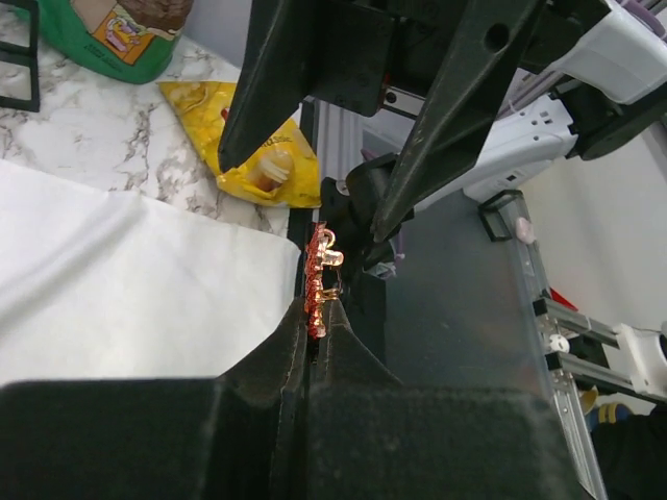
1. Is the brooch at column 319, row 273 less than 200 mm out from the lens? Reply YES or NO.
YES
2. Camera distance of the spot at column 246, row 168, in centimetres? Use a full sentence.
The spot at column 246, row 168 appears at a camera distance of 49.9 cm.
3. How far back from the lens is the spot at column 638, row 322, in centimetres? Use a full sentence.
The depth of the spot at column 638, row 322 is 178.2 cm.
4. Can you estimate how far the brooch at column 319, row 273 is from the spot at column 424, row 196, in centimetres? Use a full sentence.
The estimated distance from the brooch at column 319, row 273 to the spot at column 424, row 196 is 6.9 cm.
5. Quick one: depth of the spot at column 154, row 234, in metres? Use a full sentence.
The spot at column 154, row 234 lies at roughly 0.432 m from the camera.
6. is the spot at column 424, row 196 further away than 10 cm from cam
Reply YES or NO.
YES
